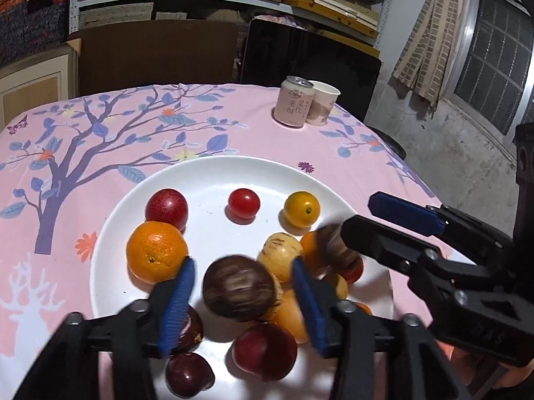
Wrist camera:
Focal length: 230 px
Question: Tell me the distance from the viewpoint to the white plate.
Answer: 242 mm.

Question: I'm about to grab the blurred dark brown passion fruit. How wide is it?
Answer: 45 mm.

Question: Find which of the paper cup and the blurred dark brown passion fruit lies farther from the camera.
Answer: The paper cup.

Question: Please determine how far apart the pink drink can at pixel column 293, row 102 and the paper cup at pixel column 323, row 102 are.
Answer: 75 mm.

